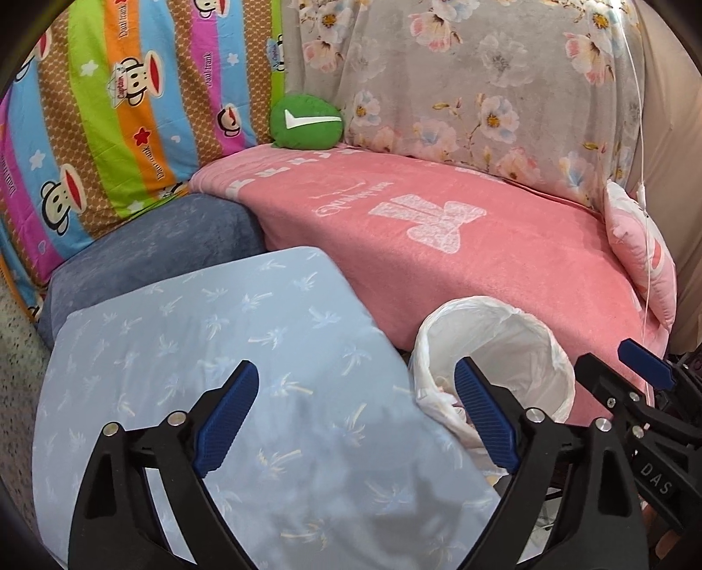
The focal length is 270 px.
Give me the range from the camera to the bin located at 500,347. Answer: approx. 42.1 centimetres
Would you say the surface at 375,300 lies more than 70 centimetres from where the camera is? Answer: no
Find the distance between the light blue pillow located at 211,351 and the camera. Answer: approx. 32.9 centimetres
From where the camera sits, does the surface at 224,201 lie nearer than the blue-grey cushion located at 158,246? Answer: no
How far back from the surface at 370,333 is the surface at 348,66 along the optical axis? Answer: approx. 51.3 centimetres
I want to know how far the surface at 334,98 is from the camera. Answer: approx. 106.4 centimetres
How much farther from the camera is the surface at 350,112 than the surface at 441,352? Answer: approx. 59.8 centimetres
